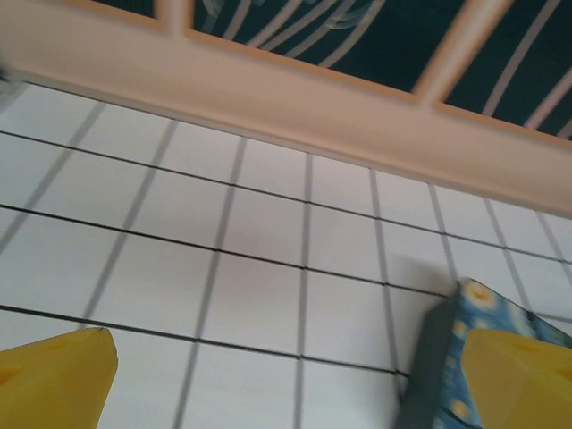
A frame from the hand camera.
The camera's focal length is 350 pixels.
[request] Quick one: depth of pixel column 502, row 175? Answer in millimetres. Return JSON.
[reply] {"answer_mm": 575}
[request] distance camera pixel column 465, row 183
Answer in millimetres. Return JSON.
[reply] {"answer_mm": 578}
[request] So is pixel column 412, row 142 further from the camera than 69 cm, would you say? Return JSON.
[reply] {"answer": false}
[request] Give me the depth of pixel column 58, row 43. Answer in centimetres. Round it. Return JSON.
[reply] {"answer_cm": 46}
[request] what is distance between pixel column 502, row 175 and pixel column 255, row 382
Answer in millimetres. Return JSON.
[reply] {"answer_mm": 511}
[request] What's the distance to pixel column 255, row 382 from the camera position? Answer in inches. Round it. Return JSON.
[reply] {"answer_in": 12}
